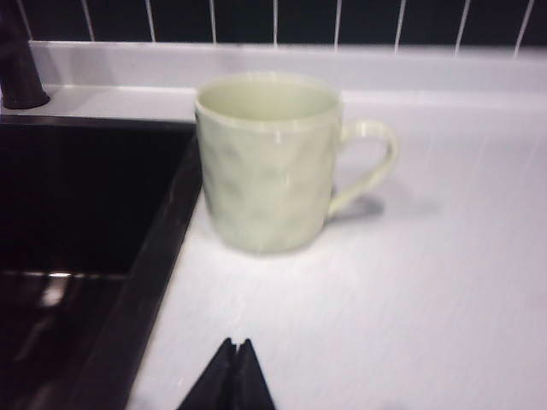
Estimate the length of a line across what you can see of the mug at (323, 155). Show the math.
Actual size ~ 12.3 cm
Edge pixels: (201, 169), (398, 148)
Size in pixels = sqrt((398 - 201)**2 + (169 - 148)**2) = 198 px
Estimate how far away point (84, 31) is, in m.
0.49
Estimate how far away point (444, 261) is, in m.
0.26
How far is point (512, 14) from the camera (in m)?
0.48
